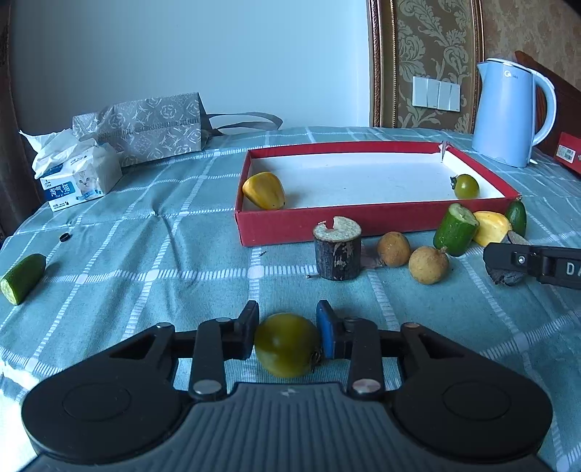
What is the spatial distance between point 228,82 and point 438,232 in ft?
2.282

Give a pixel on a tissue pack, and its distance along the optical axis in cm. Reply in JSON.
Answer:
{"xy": [78, 174], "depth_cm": 32.8}

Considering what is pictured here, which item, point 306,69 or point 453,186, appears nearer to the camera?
point 453,186

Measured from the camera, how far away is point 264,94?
0.688 m

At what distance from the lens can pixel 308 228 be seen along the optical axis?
0.224 meters

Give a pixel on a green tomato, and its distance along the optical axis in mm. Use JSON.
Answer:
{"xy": [287, 345], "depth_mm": 116}

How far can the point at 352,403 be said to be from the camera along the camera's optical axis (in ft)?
0.178

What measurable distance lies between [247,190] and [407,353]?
209mm

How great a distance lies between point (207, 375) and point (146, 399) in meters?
0.018

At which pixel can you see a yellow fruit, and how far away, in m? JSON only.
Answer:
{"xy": [264, 191], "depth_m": 0.254}

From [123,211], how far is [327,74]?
64.7cm

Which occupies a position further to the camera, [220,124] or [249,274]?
[220,124]

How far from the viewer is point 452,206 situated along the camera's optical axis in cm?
20.8

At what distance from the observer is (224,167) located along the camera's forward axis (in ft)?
1.338

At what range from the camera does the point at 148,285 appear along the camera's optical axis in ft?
0.660

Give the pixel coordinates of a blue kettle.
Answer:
(508, 113)

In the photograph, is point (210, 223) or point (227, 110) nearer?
point (210, 223)

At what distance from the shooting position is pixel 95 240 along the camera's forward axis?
0.262m

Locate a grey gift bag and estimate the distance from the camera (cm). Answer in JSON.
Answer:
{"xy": [145, 127], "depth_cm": 44.0}

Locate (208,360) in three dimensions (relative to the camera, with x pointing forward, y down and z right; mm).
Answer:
(71, 34, -23)

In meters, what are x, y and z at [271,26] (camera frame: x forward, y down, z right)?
(0.573, -0.591, -0.046)

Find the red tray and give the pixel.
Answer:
(309, 229)

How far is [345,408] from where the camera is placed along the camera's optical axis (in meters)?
0.053
